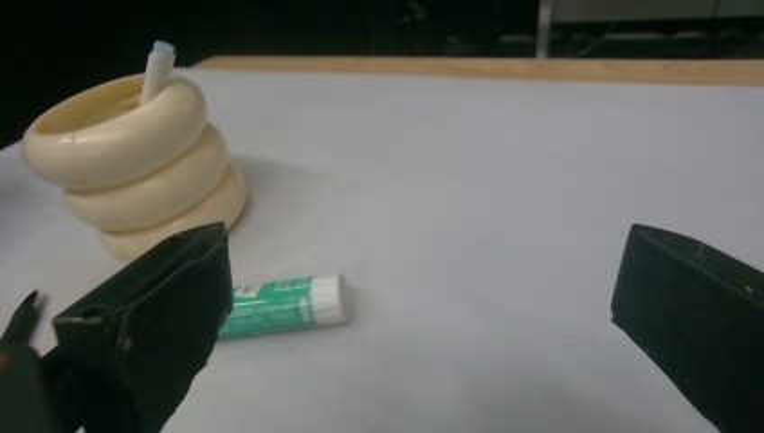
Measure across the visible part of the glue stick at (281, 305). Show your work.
True size: about 2.4 cm
Edges: (278, 282), (285, 330)
Size in pixels = sqrt((285 - 278)^2 + (330 - 282)^2) = 49 px
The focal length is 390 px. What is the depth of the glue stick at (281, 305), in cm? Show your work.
Depth = focal length * true size / size in pixels = 390 * 2.4 / 49 = 19.1 cm
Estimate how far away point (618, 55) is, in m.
1.68
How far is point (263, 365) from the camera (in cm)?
19.4
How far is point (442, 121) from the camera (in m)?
0.34
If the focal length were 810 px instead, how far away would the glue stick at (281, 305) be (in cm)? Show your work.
Depth = focal length * true size / size in pixels = 810 * 2.4 / 49 = 39.7 cm
